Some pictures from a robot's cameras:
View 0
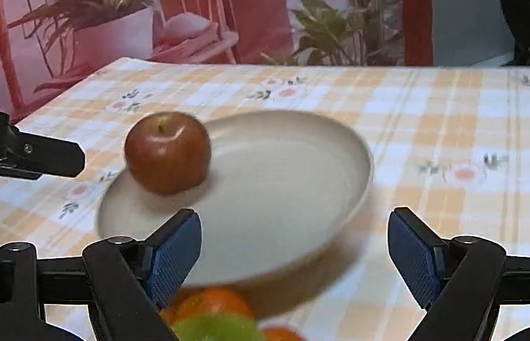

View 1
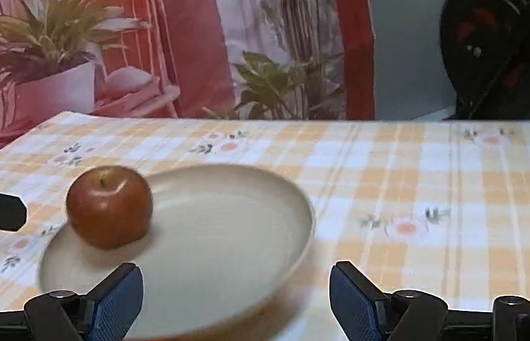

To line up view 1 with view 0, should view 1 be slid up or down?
Up.
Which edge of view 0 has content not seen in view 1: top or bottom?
Bottom.
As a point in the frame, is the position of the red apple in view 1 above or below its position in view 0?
Below.
